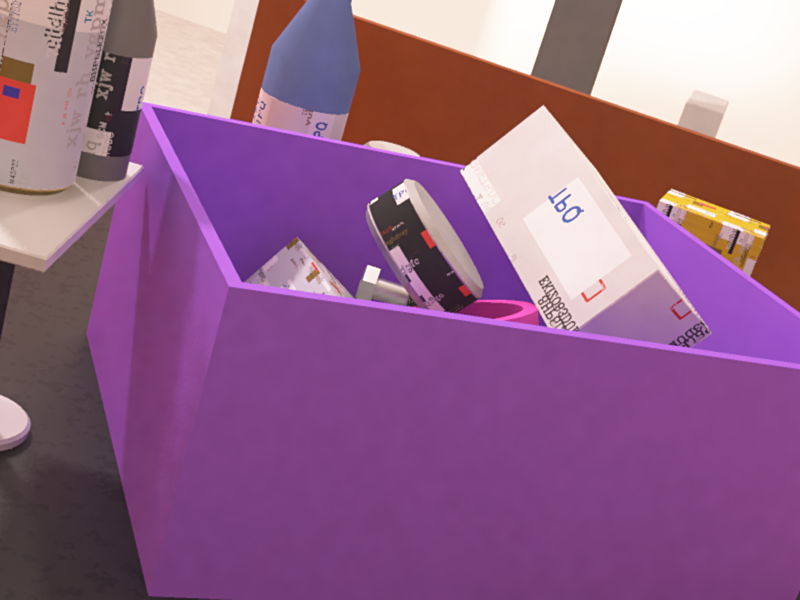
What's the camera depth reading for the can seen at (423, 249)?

The camera is 735 mm from the can seen at (423, 249).

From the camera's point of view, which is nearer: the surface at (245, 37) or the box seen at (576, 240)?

The box seen at (576, 240) is closer to the camera.

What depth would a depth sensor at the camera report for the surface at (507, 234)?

Roughly 812 mm from the viewpoint.

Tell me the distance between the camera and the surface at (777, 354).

Close to 822 mm.

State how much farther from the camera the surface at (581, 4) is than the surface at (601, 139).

My estimate is 1250 mm.

